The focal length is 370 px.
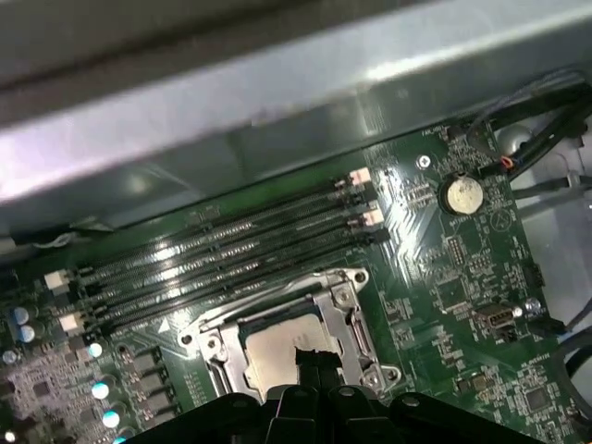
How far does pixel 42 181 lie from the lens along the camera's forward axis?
3.8 cm

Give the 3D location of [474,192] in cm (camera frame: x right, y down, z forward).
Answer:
(9.5, -1.8, 19.4)

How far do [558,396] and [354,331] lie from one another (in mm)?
128

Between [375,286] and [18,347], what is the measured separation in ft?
0.60

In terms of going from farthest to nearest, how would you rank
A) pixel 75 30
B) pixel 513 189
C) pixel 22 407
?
pixel 513 189, pixel 22 407, pixel 75 30

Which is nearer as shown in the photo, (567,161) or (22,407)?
(22,407)

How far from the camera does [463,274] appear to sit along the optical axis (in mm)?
200

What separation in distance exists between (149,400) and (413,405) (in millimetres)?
136

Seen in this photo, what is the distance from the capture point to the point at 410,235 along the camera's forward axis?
0.20 m

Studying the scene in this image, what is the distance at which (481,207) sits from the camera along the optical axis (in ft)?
0.66

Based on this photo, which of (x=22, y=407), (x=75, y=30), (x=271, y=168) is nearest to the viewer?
(x=75, y=30)

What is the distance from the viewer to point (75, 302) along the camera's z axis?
0.17 m

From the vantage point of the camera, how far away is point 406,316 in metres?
0.20

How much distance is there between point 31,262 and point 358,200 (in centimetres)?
16.5

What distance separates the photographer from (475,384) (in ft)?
0.66

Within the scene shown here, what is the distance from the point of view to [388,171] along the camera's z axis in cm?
19.5

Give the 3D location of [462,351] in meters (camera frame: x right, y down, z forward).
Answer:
(0.093, 0.069, 0.201)

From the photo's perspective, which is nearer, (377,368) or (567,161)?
(377,368)

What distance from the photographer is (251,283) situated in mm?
188

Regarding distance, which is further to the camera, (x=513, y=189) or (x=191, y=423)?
(x=513, y=189)

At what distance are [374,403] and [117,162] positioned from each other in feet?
0.33

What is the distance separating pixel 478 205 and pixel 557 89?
0.10m

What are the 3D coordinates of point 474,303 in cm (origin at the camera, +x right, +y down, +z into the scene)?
(9.9, 4.2, 20.1)
